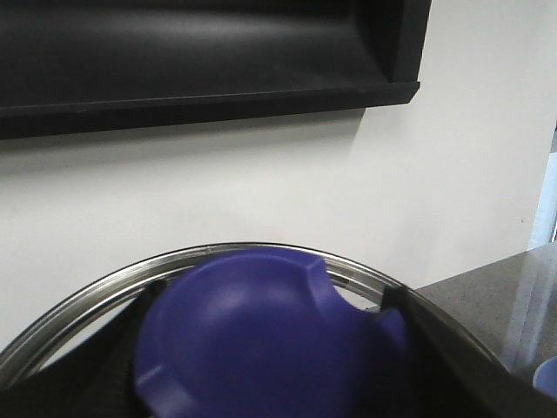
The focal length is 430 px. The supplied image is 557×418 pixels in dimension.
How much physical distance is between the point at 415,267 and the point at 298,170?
278 millimetres

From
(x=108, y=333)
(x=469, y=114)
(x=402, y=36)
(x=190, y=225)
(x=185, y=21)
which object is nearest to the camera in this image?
(x=108, y=333)

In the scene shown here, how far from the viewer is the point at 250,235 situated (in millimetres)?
487

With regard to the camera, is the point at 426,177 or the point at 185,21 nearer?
the point at 185,21

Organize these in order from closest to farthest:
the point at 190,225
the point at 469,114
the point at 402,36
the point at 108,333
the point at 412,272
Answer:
the point at 108,333 < the point at 402,36 < the point at 190,225 < the point at 469,114 < the point at 412,272

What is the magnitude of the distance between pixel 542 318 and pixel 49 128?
65.2 centimetres

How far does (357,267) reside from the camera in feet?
0.591

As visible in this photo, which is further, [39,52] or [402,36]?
[402,36]

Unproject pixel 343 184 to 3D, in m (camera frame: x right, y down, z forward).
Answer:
(0.079, -0.009, 0.528)

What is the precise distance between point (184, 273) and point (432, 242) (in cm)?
60.1

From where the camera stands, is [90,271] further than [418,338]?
Yes

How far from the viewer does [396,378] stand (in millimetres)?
96

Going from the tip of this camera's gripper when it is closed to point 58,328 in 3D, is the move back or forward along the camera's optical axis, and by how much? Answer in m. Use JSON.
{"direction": "forward", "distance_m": 0.024}

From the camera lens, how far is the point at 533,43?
1.984 feet

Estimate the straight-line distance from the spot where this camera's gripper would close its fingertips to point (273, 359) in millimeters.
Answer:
17

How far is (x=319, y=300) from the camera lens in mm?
108

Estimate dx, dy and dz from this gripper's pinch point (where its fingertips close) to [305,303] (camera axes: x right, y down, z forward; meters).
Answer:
(0.007, -0.005, -0.008)

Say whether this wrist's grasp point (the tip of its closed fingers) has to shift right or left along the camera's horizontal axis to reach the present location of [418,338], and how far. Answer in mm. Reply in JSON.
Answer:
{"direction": "right", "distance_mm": 29}

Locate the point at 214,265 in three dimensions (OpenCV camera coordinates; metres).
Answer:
(-0.016, 0.018, 0.108)

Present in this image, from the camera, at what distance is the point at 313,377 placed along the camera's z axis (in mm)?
98

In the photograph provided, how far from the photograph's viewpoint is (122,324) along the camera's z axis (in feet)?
0.280

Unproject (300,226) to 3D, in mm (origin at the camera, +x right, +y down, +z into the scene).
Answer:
(26, 42, 517)

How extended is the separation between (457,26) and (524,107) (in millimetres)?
199

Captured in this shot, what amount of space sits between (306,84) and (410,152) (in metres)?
0.229

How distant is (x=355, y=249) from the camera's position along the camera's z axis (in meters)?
0.573

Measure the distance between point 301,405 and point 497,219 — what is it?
70.4cm

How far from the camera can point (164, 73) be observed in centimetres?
33.6
